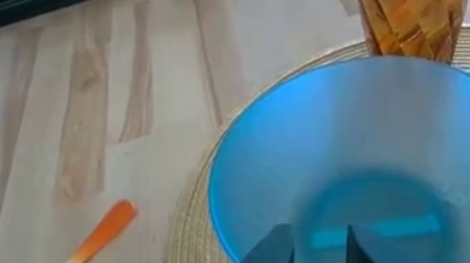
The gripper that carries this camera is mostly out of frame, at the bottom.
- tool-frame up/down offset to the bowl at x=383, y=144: 3.7 centimetres down.
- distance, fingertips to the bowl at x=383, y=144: 21.4 centimetres.
